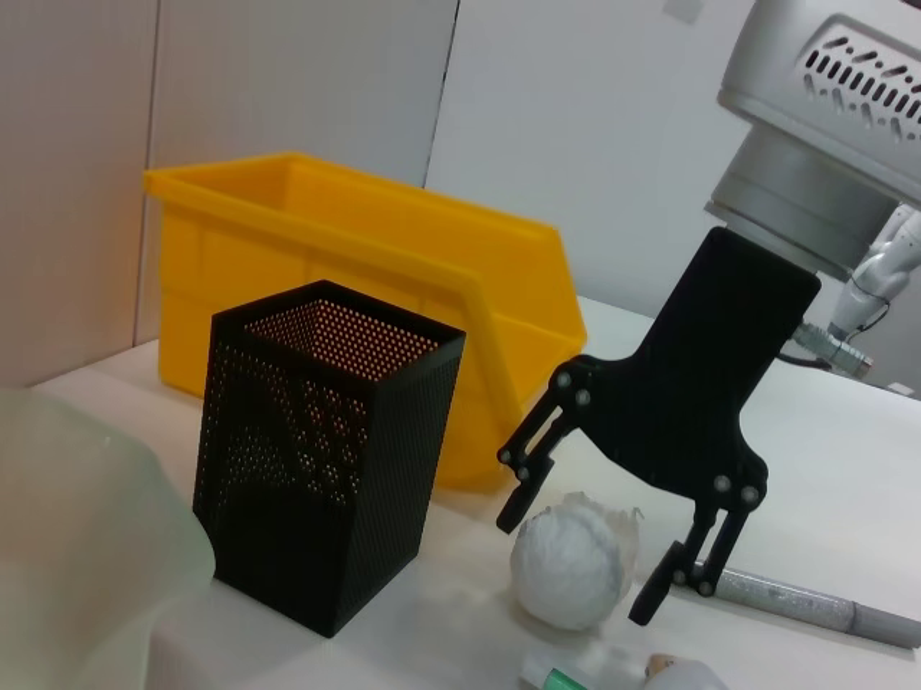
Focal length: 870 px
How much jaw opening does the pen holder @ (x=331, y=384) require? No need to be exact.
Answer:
0.10 metres
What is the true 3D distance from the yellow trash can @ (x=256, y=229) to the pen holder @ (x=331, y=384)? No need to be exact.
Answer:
Approximately 0.16 metres.
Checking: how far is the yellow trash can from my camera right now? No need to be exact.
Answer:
Maybe 0.43 metres.
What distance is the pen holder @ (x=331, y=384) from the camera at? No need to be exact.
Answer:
I'd estimate 0.30 metres.
